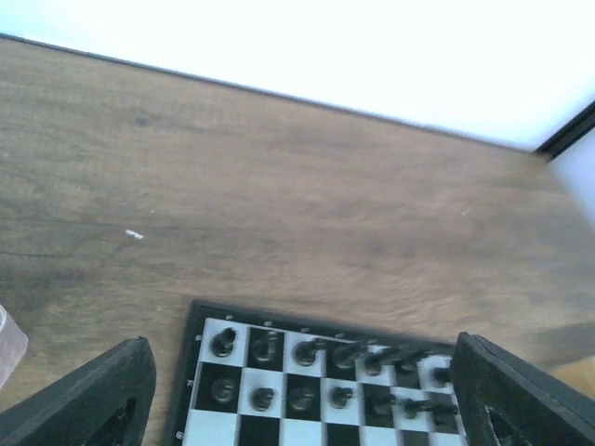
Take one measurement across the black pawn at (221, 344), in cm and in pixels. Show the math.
Physical size ≈ 2.1 cm
Edge pixels: (219, 356), (226, 328)
Apparent size = √((226 − 219)² + (356 − 328)²) = 29 px
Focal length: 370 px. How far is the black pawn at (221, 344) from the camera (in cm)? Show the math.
Distance from the camera = focal length × physical size ÷ apparent size = 370 × 2.1 ÷ 29 = 26.8 cm
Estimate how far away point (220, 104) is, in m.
0.455
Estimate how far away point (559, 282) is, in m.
0.496
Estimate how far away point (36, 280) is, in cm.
26.6
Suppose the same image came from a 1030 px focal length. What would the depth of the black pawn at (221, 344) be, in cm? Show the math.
Distance from the camera = focal length × physical size ÷ apparent size = 1030 × 2.1 ÷ 29 = 74.6 cm
